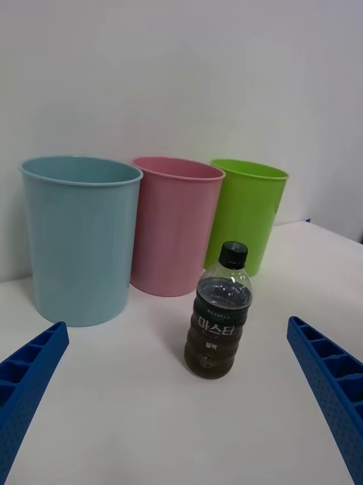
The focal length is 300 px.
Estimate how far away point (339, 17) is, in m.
0.736
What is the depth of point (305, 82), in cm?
76.3
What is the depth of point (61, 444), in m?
0.294
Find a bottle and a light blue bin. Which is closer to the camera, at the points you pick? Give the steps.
Bottle: pixel (218, 320), depth: about 34.6 cm
Light blue bin: pixel (79, 237), depth: about 38.4 cm
Comparison: 34.6 < 38.4
Answer: bottle
